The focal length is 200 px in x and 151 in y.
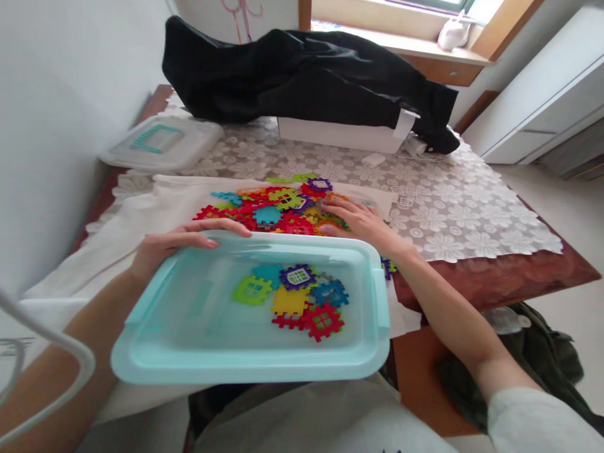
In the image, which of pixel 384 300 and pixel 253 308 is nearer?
pixel 384 300

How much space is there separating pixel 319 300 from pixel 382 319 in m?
0.129

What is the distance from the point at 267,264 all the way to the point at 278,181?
0.227 m

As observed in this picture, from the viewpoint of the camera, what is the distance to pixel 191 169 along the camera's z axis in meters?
0.480

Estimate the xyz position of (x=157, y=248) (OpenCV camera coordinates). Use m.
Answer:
(-0.142, 0.029, 0.232)

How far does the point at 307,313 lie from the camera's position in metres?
0.301

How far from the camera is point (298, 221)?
1.237ft

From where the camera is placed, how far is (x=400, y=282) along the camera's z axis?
344 millimetres

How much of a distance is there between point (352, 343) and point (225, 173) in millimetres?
485

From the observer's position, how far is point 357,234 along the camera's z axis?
0.319 metres

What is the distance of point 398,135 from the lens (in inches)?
17.42

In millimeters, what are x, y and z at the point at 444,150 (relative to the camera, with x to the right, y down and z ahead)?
(442, -314, 545)

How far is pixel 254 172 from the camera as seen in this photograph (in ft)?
1.615

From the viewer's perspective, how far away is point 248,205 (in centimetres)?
37.8

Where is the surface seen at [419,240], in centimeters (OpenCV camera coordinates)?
(25.5, 4.1, 39.4)

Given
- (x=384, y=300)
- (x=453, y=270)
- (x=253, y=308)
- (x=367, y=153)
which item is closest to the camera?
(x=384, y=300)

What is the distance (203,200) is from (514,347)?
2.811ft

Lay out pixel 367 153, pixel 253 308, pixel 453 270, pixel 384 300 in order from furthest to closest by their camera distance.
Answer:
pixel 367 153
pixel 453 270
pixel 253 308
pixel 384 300

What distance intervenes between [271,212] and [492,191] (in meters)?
0.623

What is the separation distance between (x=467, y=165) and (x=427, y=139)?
0.685ft

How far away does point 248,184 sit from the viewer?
0.434 metres

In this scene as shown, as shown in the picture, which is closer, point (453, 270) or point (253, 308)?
point (253, 308)
